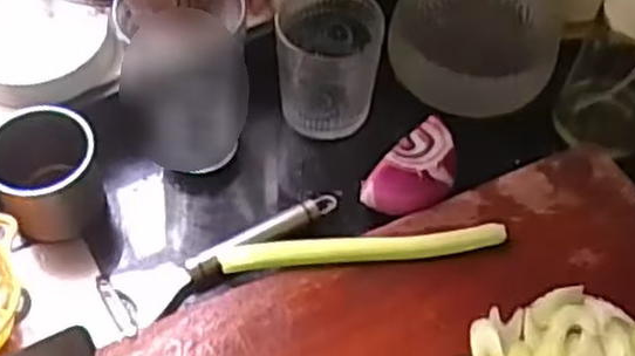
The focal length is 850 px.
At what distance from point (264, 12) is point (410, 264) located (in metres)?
0.236

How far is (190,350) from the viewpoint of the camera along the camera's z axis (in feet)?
1.803

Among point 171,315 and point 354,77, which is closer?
point 171,315

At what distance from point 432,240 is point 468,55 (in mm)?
144

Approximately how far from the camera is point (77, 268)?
618 mm

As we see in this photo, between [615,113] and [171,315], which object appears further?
[615,113]

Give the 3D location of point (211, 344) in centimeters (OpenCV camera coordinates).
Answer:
(-6.8, 10.8, 55.1)

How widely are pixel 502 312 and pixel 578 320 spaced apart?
0.158 feet

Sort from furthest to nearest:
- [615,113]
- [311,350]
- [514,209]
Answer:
[615,113], [514,209], [311,350]

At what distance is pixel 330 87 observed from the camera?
634mm

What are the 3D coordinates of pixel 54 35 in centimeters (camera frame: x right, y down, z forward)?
(-19.8, -10.7, 63.9)

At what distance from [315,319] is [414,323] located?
0.213 feet

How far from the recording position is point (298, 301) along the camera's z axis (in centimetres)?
56.7

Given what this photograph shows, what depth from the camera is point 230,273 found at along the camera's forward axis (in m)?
0.580

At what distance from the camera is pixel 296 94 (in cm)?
64.6

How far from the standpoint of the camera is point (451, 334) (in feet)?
1.823

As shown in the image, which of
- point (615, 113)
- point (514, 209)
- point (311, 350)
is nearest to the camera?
point (311, 350)

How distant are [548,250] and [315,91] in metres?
0.204

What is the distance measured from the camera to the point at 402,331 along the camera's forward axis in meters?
0.557

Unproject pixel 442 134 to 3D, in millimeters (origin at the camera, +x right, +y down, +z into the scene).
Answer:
(92, -32, 624)

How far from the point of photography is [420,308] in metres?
0.566

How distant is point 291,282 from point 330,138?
0.148 m

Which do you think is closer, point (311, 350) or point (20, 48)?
point (311, 350)
